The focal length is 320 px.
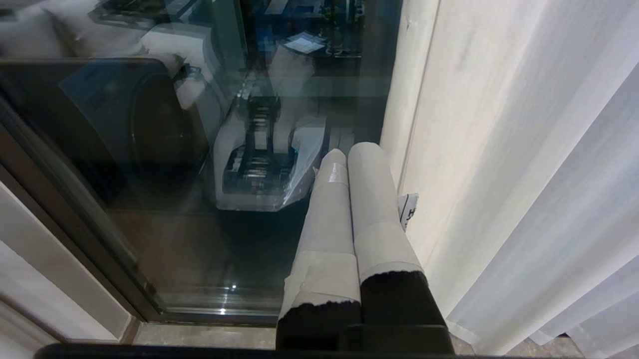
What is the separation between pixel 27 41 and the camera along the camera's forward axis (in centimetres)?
48.8

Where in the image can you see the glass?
(150, 149)

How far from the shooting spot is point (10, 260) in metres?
0.744

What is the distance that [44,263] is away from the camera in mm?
822

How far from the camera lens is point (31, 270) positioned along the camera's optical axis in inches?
30.88

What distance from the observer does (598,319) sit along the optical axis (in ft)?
3.141

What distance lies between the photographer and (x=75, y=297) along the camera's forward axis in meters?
0.888

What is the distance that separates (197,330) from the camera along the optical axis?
1034mm

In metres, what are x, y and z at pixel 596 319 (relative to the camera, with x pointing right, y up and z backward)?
(0.834, -0.422, -0.960)

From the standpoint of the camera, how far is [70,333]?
1.002 meters

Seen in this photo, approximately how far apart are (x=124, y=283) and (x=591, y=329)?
1424 millimetres

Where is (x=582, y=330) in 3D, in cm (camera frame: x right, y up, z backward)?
(80.4, -46.2, -97.3)
